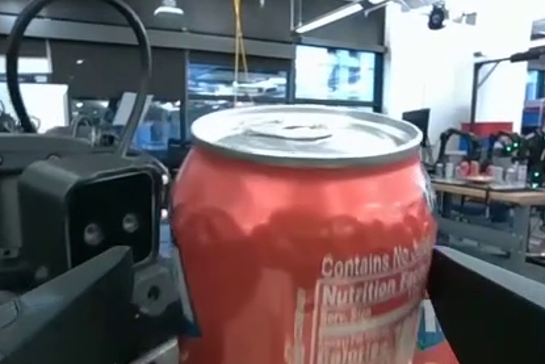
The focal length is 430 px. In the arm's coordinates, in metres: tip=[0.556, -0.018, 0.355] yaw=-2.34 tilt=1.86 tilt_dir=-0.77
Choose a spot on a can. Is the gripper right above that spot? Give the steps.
Can: pixel (300, 272)
Where the gripper would land: (290, 268)
Offset right in the picture ≈ 0.000 m
Offset up in the picture ≈ -0.025 m
Picture right, in the arm's axes = (cos(yaw), sin(yaw)) = (cos(-2.34), sin(-2.34)) = (-0.696, -0.718)
Picture up, in the arm's axes = (-sin(yaw), cos(yaw)) = (0.718, -0.696)
Move = offset right × picture right + offset up × picture up = 0.000 × (-0.696, -0.718) + (-0.025) × (0.718, -0.696) = (-0.018, 0.017) m
Goal = tip + move = (0.556, -0.018) + (-0.018, 0.017) = (0.538, -0.001) m
Length of the move = √((-0.018)² + 0.017²) = 0.025 m
Lined up (within 0.02 m)? 0.025 ≥ 0.02, so no
